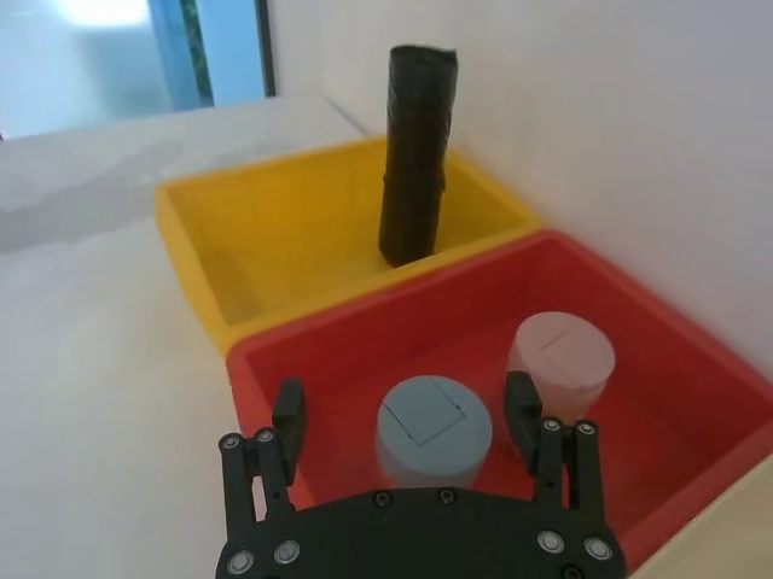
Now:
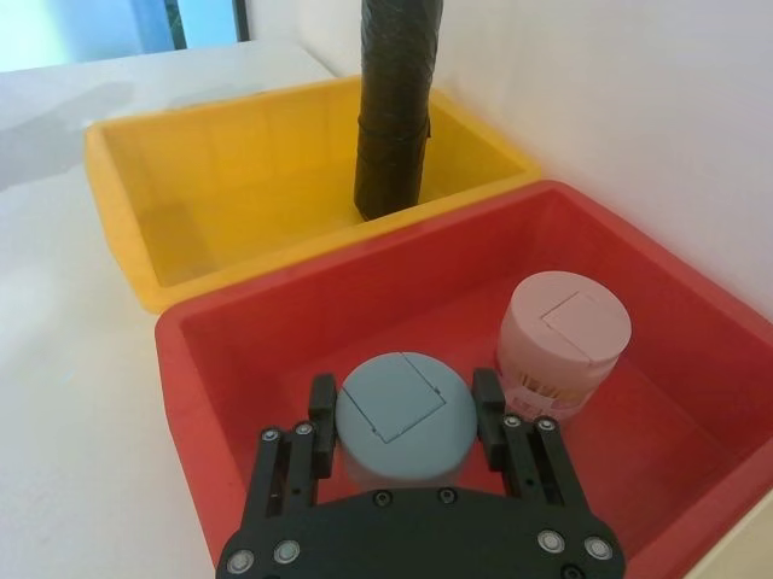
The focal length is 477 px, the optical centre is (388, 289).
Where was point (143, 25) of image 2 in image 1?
[172, 72]
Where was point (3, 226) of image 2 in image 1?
[78, 270]
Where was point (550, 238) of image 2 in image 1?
[550, 280]
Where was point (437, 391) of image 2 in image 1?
[458, 407]
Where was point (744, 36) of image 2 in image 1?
[699, 121]
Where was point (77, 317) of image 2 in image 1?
[146, 350]
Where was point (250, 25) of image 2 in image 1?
[277, 78]
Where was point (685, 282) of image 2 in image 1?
[663, 319]
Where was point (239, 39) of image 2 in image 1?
[267, 91]
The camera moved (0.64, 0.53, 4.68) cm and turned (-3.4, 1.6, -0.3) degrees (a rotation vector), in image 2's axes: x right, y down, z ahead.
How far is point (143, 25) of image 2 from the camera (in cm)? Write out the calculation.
Match in image 1: (172, 72)
Lens distortion: small
Without the rotation = (172, 72) rotated by (3.4, -1.6, 0.3) degrees = (150, 32)
Disparity in x = 150 − 143 = 7 px, too small to triangulate
Depth ≈ 176.7 cm
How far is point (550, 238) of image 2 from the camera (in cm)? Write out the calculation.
Match in image 1: (550, 280)
Lens distortion: small
Without the rotation = (550, 280) rotated by (3.4, -1.6, 0.3) degrees = (536, 253)
Disparity in y = 253 − 238 = 15 px
Pixels from centre = 253 − 289 = -36 px
Depth = (focal length × move down − pixels from centre × move ahead) / disparity = (477 × 0.53 − (-36) × 4.68) / 15 = (252.81 − (-168.48)) / 15 = 421.29 / 15 = 28.1 cm
